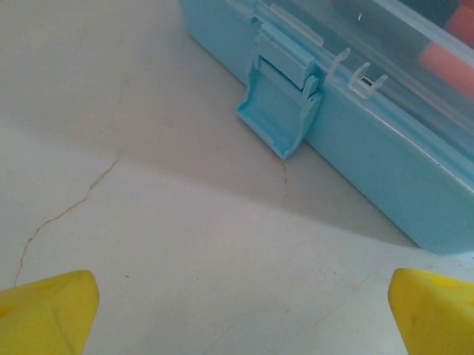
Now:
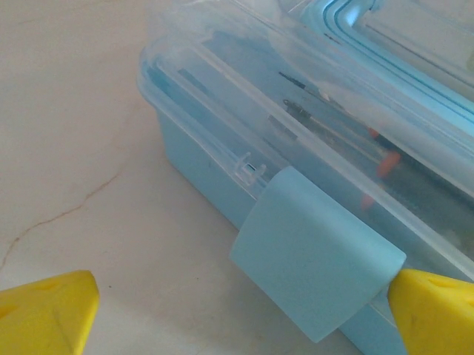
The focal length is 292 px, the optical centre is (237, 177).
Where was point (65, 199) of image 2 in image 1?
[69, 193]
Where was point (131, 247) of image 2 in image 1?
[141, 234]
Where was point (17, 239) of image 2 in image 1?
[29, 240]
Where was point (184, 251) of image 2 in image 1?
[196, 232]
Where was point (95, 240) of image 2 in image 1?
[104, 232]
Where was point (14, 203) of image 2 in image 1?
[20, 203]
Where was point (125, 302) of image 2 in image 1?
[143, 290]
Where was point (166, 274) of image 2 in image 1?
[180, 258]
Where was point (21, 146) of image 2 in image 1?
[17, 144]
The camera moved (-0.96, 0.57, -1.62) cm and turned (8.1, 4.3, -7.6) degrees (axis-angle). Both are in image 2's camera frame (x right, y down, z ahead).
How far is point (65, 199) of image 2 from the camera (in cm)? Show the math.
Same point in image 1: (69, 193)
Lens distortion: small
Corrected for the turn = (69, 193) rotated by (-8.1, -4.3, 7.6) degrees = (33, 211)
Parallax in x = 33 − 65 = -32 px
Pixels from centre = 33 − 237 = -204 px
Depth = (focal length × move right − pixels from centre × move ahead) / parallax = (292 × (-0.96) − (-204) × (-1.62)) / (-32) = (-280.32 − 330.48) / (-32) = -610.8 / (-32) = 19.1 cm
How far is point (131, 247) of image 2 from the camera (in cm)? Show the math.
Same point in image 1: (141, 234)
Lens distortion: small
Corrected for the turn = (141, 234) rotated by (-8.1, -4.3, 7.6) degrees = (102, 265)
Parallax in x = 102 − 131 = -29 px
Pixels from centre = 102 − 237 = -135 px
Depth = (focal length × move right − pixels from centre × move ahead) / parallax = (292 × (-0.96) − (-135) × (-1.62)) / (-29) = (-280.32 − 218.7) / (-29) = -499.02 / (-29) = 17.2 cm
